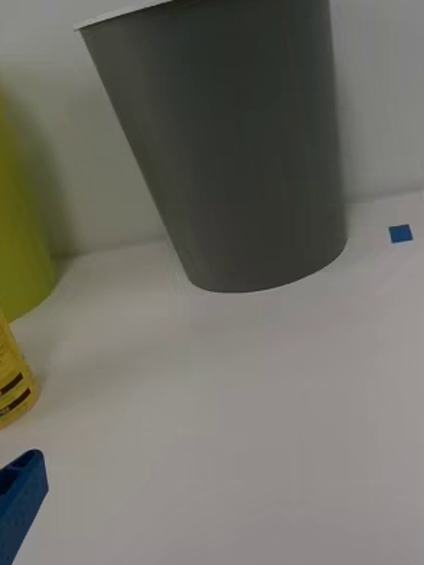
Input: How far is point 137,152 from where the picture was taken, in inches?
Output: 18.5 inches
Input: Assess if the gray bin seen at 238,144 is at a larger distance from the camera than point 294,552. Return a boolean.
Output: true
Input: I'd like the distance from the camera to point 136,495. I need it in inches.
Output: 11.9 inches
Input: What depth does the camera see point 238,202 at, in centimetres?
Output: 44.6 centimetres
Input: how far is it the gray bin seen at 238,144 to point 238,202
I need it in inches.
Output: 1.8 inches
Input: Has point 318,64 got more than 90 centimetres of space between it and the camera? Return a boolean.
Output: false
